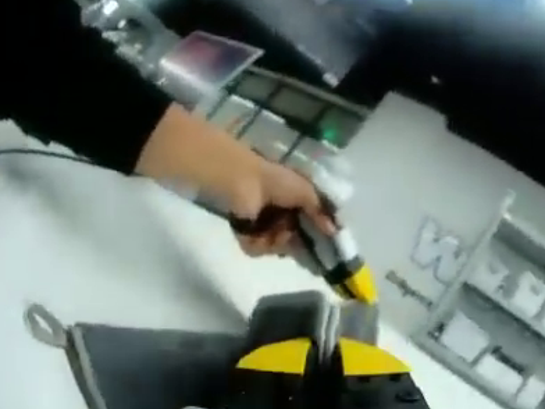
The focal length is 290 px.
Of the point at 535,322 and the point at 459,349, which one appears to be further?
the point at 459,349

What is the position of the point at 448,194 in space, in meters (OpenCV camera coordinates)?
(1.886, -0.116, 2.776)

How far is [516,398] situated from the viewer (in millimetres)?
1440

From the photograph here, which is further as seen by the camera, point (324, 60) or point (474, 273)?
point (474, 273)

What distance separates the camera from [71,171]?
37.3 centimetres

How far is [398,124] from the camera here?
127.59 inches

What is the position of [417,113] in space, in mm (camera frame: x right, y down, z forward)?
(1744, -1129, 3161)

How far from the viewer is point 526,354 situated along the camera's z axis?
179.2 cm

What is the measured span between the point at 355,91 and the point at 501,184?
2.400 meters

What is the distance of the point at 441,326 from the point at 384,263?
92.2 cm

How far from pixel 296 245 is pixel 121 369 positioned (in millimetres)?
237

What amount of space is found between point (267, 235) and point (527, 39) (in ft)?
9.119

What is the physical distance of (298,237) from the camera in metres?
0.342

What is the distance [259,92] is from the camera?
4.982 meters

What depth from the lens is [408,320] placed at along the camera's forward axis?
2.539 m

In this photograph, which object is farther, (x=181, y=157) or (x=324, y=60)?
(x=324, y=60)

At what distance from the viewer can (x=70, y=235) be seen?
0.253m
